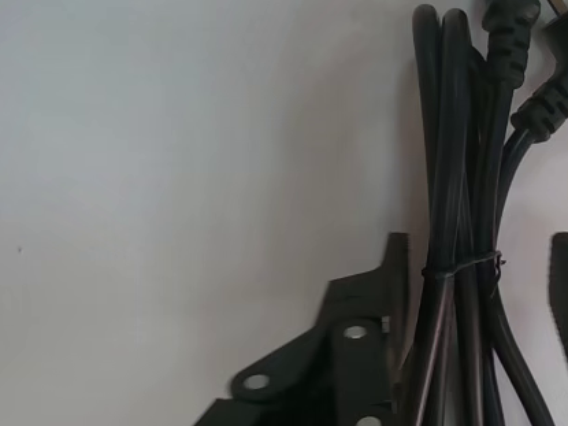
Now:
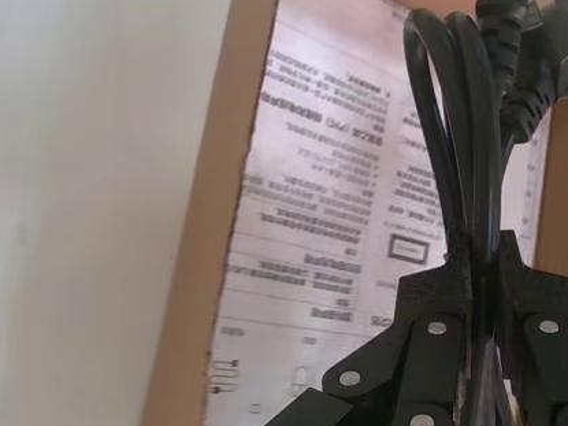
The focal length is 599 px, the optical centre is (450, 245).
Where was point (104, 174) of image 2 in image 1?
out of view
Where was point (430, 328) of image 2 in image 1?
on the gripper
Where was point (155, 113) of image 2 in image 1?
out of view
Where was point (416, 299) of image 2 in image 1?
on the gripper
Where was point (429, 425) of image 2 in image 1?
on the gripper
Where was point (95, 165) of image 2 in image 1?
out of view
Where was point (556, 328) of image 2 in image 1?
on the gripper
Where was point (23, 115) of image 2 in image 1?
out of view
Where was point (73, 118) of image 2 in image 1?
out of view
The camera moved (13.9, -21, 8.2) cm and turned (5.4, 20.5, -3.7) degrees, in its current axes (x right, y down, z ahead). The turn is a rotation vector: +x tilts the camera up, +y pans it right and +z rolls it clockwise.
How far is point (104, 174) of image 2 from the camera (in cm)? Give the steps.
Same point in image 1: out of view, so can't triangulate
Depth ≈ 18.3 cm
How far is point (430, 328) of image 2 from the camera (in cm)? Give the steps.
Same point in image 1: it moves with the camera, so can't triangulate
Depth ≈ 11.1 cm
